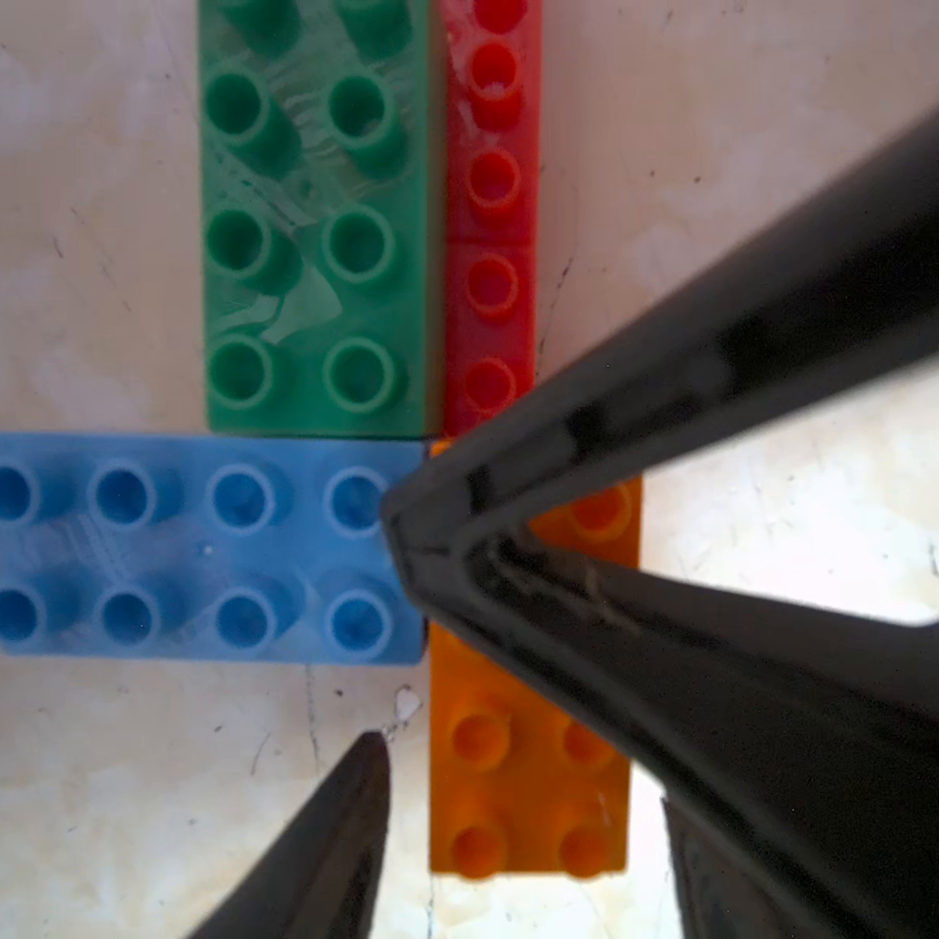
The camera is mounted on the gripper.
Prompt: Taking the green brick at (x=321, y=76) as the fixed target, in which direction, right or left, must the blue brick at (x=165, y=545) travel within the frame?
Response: right

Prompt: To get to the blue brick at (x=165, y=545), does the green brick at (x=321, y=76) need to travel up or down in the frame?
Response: down

